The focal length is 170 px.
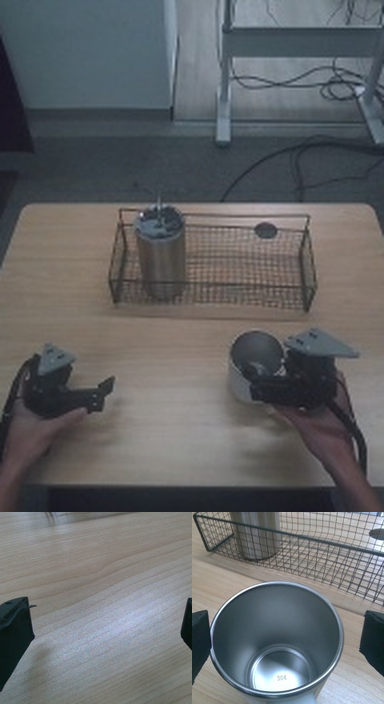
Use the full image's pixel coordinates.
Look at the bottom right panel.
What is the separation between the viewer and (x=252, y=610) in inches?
5.81

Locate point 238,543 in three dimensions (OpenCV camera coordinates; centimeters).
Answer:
(-9.3, -12.1, 31.8)

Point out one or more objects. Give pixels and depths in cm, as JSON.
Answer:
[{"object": "steel cup", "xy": [277, 641], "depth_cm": 17.4}]

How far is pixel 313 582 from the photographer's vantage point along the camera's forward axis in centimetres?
28.7

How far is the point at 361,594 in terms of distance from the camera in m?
0.267

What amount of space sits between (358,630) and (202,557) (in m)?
0.323

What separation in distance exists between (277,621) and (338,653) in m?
0.073

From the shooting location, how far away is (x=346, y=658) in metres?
0.206

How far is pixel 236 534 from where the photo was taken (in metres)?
0.305

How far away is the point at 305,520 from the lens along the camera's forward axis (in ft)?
1.430

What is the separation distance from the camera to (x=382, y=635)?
3.07 inches

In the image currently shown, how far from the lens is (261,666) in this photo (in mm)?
169

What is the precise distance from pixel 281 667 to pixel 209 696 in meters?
0.086

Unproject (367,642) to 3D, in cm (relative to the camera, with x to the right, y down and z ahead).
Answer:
(3.7, 1.6, 8.6)

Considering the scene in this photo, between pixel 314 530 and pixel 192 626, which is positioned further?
pixel 314 530

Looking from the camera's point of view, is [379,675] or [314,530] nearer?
[379,675]

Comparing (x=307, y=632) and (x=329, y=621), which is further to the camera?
(x=307, y=632)

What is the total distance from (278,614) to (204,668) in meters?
0.117
